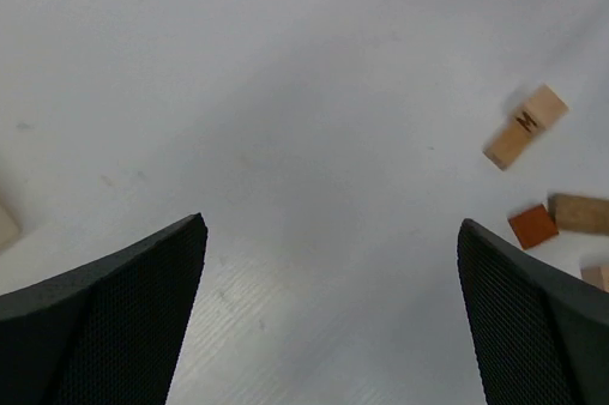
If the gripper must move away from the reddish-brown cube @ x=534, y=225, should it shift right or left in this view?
left
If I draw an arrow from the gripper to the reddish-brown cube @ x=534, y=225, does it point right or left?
right
